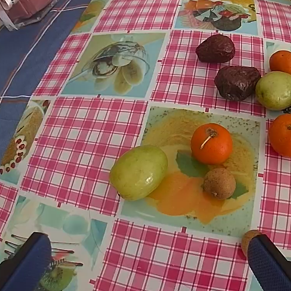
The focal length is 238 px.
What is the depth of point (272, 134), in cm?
17.9
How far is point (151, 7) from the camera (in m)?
0.296
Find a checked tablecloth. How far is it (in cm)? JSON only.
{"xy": [162, 279], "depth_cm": 17.0}
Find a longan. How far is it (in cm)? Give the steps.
Position in the image: (219, 183)
Edges: (213, 197), (227, 169)
Size in the image = √((227 - 213)² + (197 - 169)²) = 31 px
Actual size ≈ 2.4 cm
Distance = focal length × actual size / size in the image = 238 × 2.4 / 31 = 18.4 cm
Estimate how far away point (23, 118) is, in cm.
26.8
